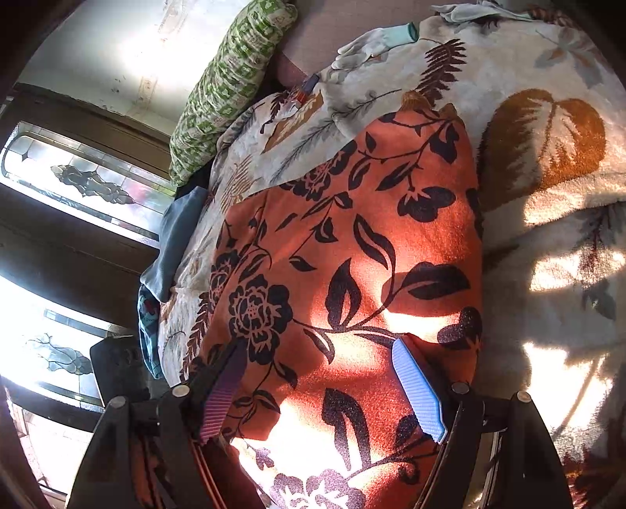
Determine the additional camera distance of the green pillow at pixel <231, 82> over the cloth at pixel <344, 266>.
A. 256 mm
B. 136 mm
A
Of point <396, 147> and point <175, 327>, which has the smaller depth?
A. point <396, 147>
B. point <175, 327>
A
Who is nearer to the camera, point <189, 142> or point <405, 137>?
A. point <189, 142>
B. point <405, 137>
B
depth of point <377, 169>
A. 268 mm
B. 1073 mm
C. 134 mm
D. 537 mm
C
For this image, determine the depth of point <364, 164>.
A. 328 mm
B. 143 mm
C. 217 mm
D. 497 mm
B
What distance separates point <515, 369> from the camera?
A. 295 mm
B. 46 mm
C. 159 mm
D. 86 mm
D
